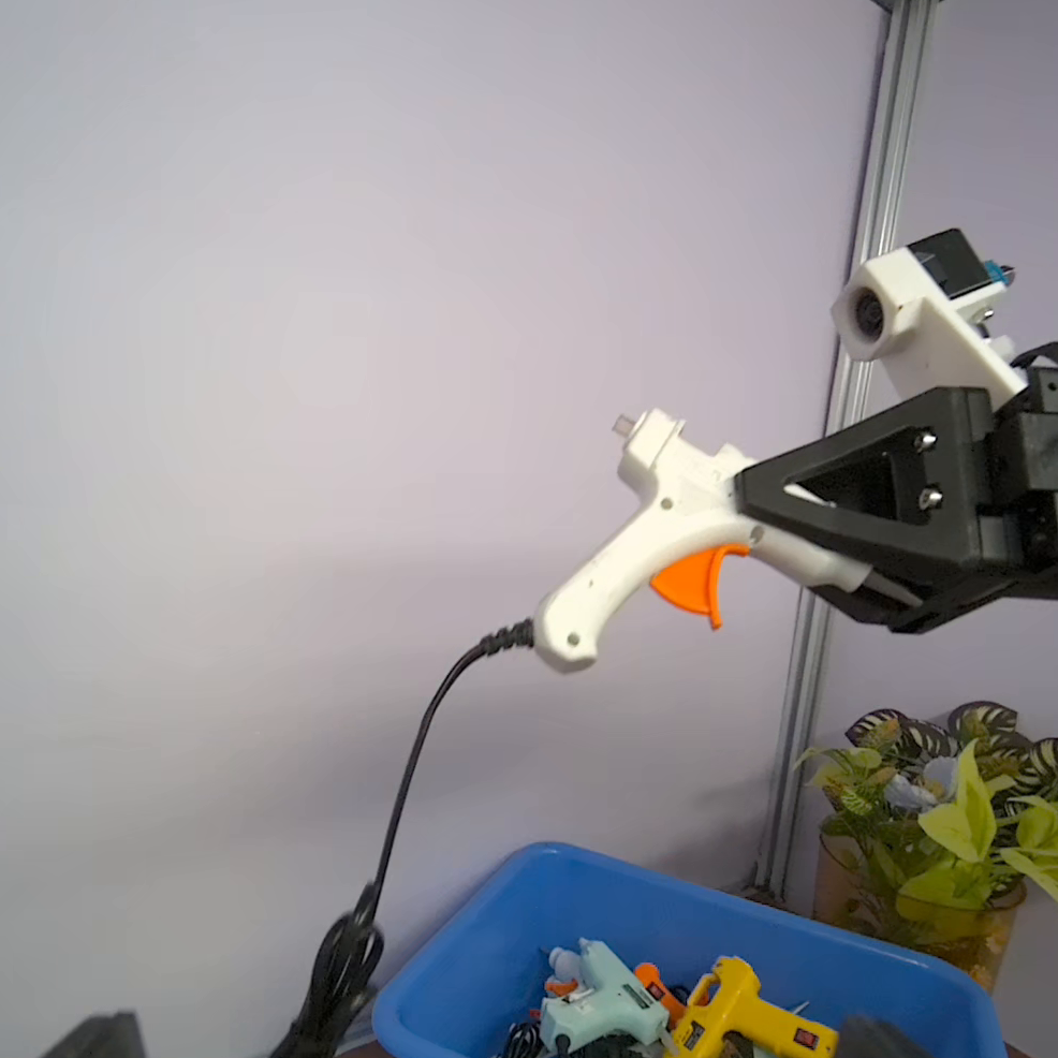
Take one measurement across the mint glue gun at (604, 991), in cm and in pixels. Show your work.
True size ≈ 8.1 cm
Edge pixels: (604, 942), (604, 1036)
Size in the image = 1036 - 942 = 94 px
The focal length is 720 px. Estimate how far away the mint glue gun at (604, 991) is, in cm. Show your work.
Depth = focal length * true size / size in the image = 720 * 8.1 / 94 = 62.0 cm
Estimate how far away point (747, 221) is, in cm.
67.7
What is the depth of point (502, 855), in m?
0.702
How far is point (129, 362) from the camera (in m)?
0.455
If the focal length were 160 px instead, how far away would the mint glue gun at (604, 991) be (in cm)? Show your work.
Depth = focal length * true size / size in the image = 160 * 8.1 / 94 = 13.8 cm
